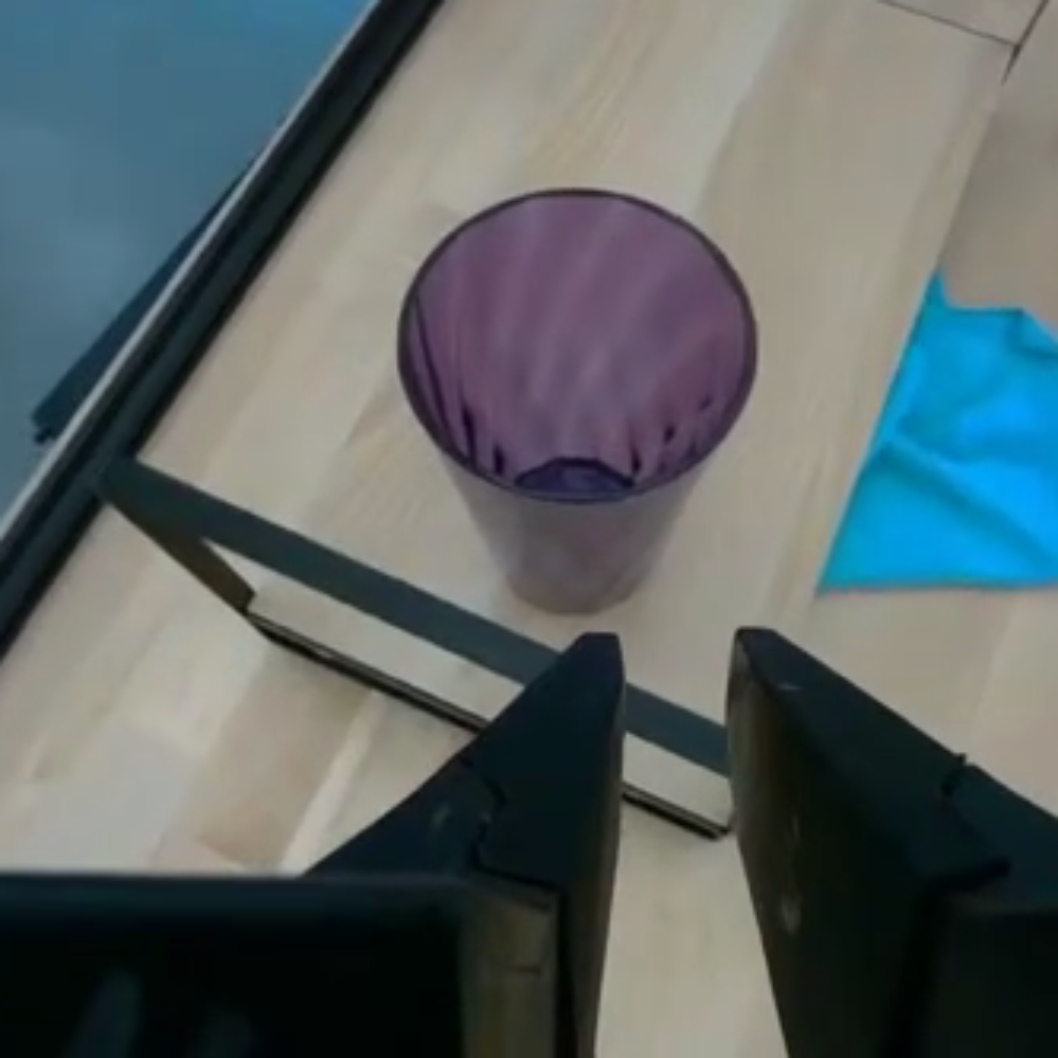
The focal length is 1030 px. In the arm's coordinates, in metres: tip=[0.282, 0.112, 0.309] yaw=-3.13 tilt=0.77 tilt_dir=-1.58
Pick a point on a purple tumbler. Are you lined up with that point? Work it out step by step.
Purple tumbler: at (579, 332)
Spot straight below the gripper: (595, 881)
Gap right in the image ≈ -0.008 m
Gap up in the image ≈ 0.147 m
Image right, in the arm's axes = (cos(yaw), sin(yaw)) = (cos(-3.13), sin(-3.13)) = (-1.000, -0.012)
Image up, in the arm's axes = (-sin(yaw), cos(yaw)) = (0.012, -1.000)
Move = gap right × image right + gap up × image up = -0.008 × (-1.000, -0.012) + 0.147 × (0.012, -1.000) = (0.010, -0.147) m
Target = tip + move = (0.282, 0.112) + (0.010, -0.147) = (0.292, -0.035) m
Distance to move = √(0.010² + (-0.147)²) = 0.147 m
Lined up (within 0.02 m)? 0.147 ≥ 0.02, so no
